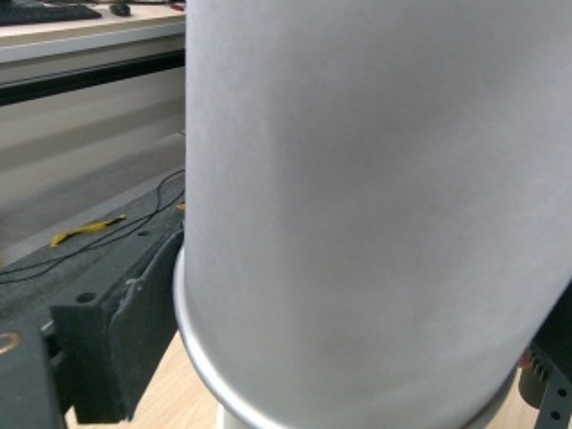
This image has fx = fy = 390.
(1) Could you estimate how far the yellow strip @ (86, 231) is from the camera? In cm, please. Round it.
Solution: Roughly 160 centimetres
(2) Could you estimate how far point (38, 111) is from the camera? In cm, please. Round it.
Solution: Roughly 132 centimetres
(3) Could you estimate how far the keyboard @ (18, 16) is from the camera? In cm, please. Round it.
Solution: Roughly 127 centimetres
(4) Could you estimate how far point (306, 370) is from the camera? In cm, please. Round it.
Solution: Roughly 7 centimetres
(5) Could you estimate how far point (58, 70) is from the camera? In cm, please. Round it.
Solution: Roughly 122 centimetres
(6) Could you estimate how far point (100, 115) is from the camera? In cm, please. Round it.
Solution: Roughly 153 centimetres
